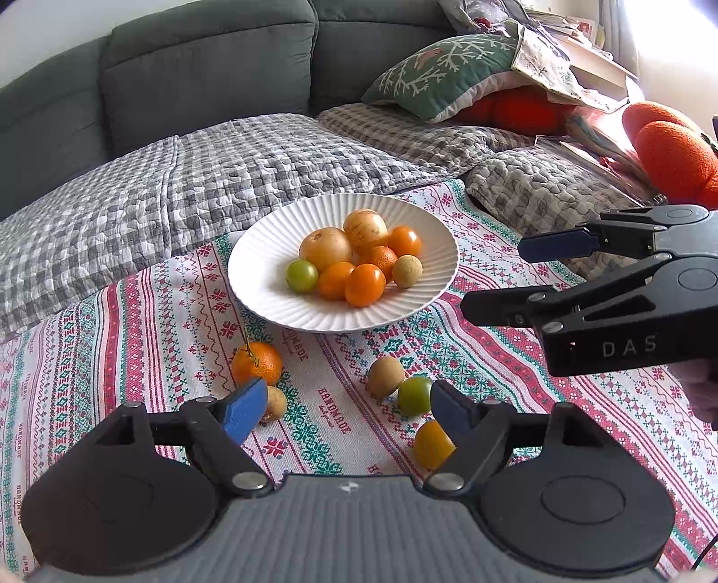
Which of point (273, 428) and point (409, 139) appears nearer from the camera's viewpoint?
point (273, 428)

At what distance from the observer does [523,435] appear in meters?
0.080

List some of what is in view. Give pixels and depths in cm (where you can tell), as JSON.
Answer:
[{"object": "mandarin", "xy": [258, 362], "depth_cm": 22.6}, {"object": "green tomato", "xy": [415, 396], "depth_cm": 21.5}, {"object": "yellow-orange tomato", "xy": [432, 444], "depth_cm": 18.5}, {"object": "small tan fruit", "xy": [275, 402]}]

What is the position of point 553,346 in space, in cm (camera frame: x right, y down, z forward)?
(7.0, 1.3, 9.8)

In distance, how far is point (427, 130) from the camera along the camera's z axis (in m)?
0.530

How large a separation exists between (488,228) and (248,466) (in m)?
0.399

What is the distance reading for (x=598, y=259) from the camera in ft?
0.997

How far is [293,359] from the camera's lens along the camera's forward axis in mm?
262

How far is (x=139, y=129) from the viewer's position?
25.04 inches

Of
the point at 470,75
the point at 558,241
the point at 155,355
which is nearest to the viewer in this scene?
the point at 558,241

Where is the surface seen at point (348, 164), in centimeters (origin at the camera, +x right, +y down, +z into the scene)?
(0.0, -19.7, 43.2)

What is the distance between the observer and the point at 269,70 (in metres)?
0.674

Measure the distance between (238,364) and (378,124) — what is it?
0.593m

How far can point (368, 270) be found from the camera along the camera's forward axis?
266 millimetres

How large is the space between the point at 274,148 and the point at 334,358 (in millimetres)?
372

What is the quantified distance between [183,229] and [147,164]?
1.032 feet

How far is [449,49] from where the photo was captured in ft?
1.590

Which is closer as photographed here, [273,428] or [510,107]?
[273,428]
